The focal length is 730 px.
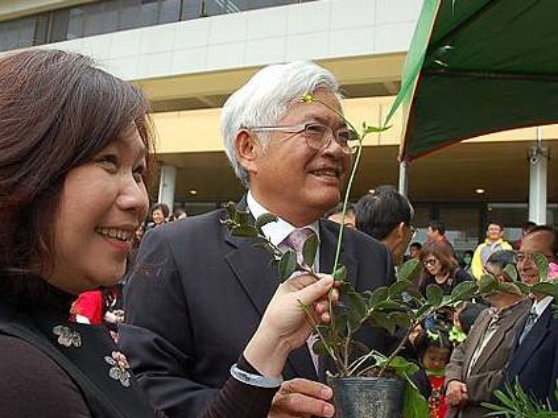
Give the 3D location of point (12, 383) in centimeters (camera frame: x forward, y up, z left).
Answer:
(98, -24, 37)

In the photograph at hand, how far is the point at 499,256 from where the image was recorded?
5298 millimetres

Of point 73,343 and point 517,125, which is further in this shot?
point 517,125

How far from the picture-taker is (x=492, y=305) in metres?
5.07

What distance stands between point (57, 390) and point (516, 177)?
55.7 ft

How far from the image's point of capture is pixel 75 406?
1.04 meters

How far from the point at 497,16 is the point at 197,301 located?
6.10 ft

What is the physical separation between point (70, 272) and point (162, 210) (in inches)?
268

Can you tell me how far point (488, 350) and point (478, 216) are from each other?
15.7 metres

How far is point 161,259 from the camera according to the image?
79.4 inches

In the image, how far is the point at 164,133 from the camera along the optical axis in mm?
16997

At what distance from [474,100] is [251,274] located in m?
2.00

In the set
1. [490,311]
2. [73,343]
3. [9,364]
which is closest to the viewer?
[9,364]

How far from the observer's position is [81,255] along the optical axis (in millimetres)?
1225

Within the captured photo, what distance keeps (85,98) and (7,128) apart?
0.45ft

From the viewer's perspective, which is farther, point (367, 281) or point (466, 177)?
point (466, 177)

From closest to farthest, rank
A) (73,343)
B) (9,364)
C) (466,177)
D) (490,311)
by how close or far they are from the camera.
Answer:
(9,364) < (73,343) < (490,311) < (466,177)

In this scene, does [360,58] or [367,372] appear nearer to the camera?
[367,372]

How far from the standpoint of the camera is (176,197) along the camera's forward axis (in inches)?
885

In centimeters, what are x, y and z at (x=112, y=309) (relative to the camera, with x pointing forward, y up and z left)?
(568, -79, 131)

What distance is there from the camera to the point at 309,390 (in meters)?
1.59

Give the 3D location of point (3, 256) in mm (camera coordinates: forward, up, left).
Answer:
(1129, -75, 435)

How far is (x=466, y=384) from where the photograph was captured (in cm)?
436
